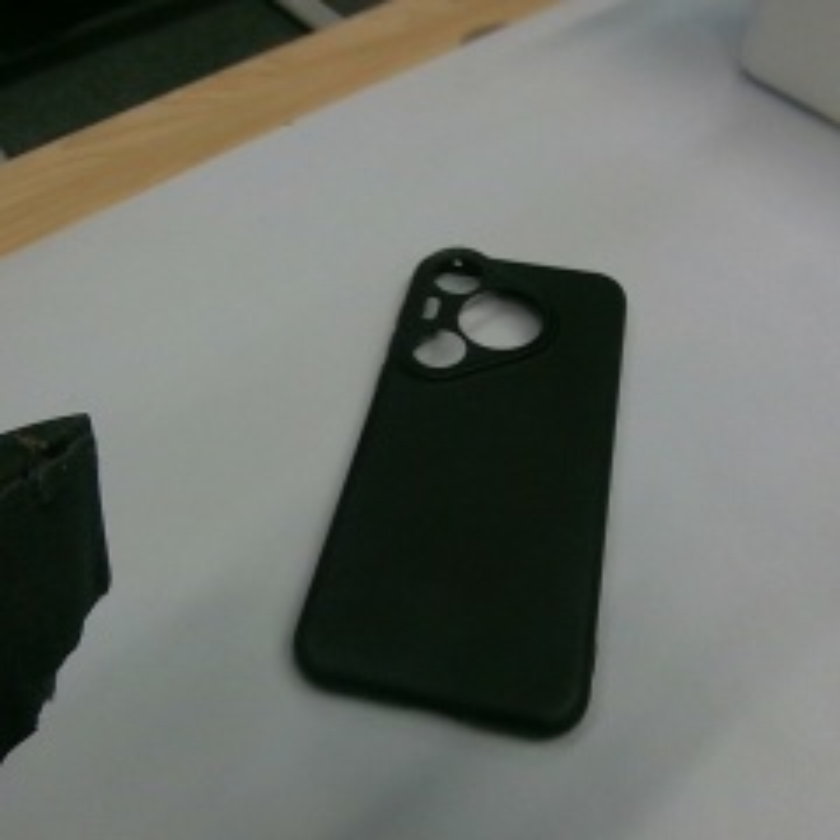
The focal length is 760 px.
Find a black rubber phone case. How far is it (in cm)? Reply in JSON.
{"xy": [449, 610], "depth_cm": 20.2}
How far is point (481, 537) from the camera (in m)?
0.215
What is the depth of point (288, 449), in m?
0.246
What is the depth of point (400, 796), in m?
0.185
